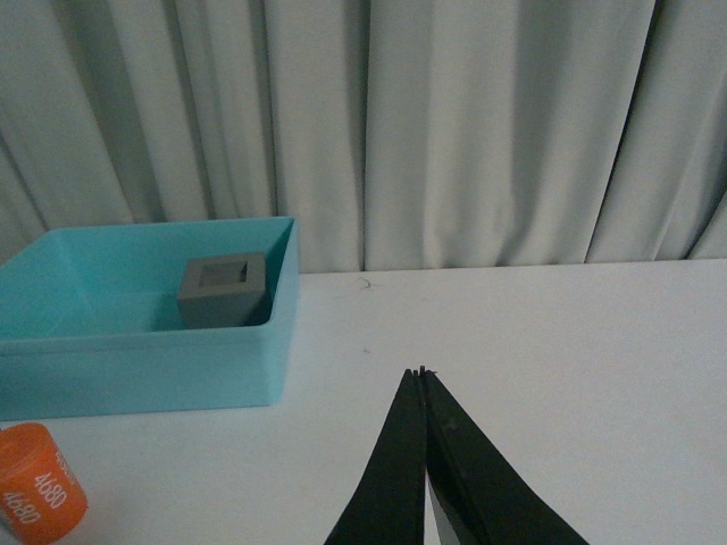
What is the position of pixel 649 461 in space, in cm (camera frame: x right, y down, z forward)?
(24.2, 15.6, 38.0)

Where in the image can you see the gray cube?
(224, 291)

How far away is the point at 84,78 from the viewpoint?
517 mm

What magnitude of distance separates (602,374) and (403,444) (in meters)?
0.468

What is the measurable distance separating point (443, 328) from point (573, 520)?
0.245 metres

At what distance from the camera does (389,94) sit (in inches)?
20.11

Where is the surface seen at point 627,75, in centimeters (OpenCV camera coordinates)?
(29.2, -22.4, 49.6)

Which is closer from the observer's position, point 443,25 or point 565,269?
point 443,25

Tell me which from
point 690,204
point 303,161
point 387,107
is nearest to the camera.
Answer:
point 387,107

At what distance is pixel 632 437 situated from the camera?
40.0 cm

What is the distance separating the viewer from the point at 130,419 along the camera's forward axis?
43.3 cm

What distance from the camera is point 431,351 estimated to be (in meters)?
0.506

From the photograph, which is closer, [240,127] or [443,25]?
[443,25]

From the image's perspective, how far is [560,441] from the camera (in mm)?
400

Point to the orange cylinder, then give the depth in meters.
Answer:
(38, 484), 0.307 meters

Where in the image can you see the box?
[136, 365]

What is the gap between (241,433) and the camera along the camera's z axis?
41.6 cm

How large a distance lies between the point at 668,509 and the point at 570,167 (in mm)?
386

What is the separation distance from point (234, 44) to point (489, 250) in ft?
1.366

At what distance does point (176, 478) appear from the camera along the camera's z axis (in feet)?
1.237
